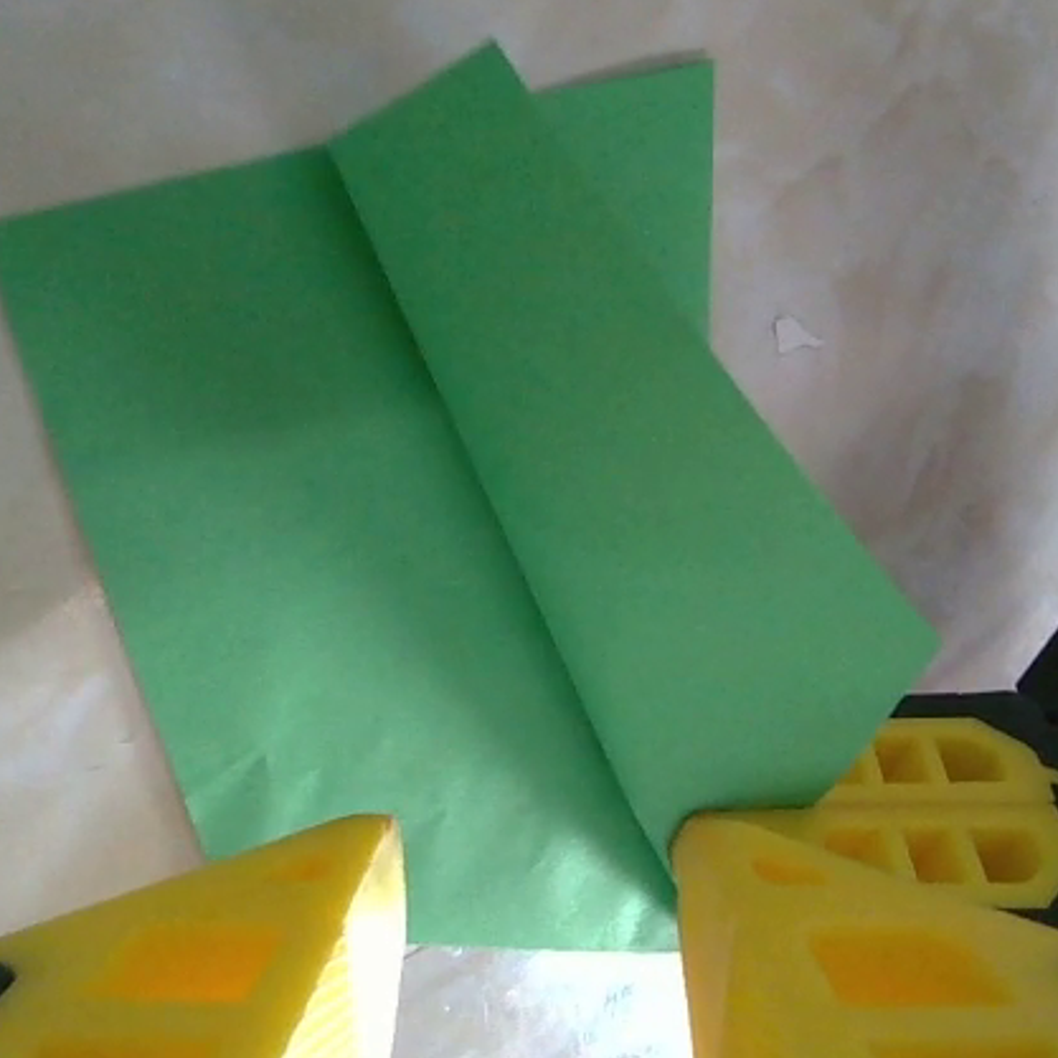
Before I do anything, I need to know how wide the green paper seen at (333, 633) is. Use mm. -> The green paper seen at (333, 633): about 51 mm.
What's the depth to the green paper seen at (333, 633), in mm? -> The depth is 132 mm.
